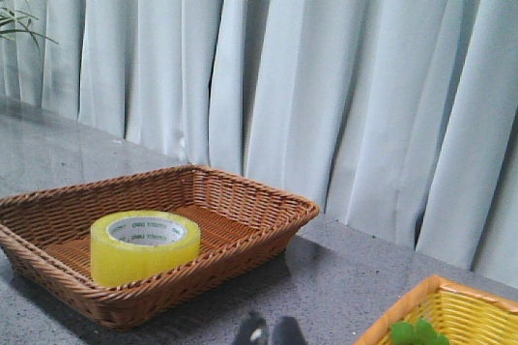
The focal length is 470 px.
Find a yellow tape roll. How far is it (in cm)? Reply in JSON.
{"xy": [121, 248], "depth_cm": 44.1}
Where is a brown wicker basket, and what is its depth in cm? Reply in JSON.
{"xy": [247, 219], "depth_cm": 66.3}
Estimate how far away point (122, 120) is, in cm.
107.0
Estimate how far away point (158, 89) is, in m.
0.954
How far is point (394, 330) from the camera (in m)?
0.374
